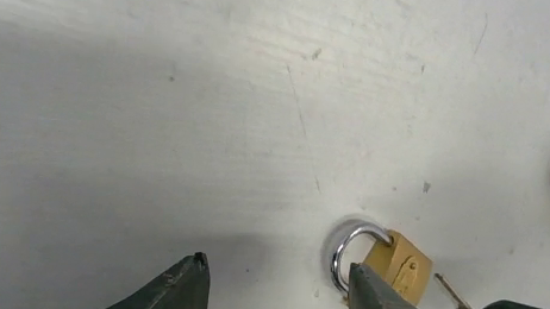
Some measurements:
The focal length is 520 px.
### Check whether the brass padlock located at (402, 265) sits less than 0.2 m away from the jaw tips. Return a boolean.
True

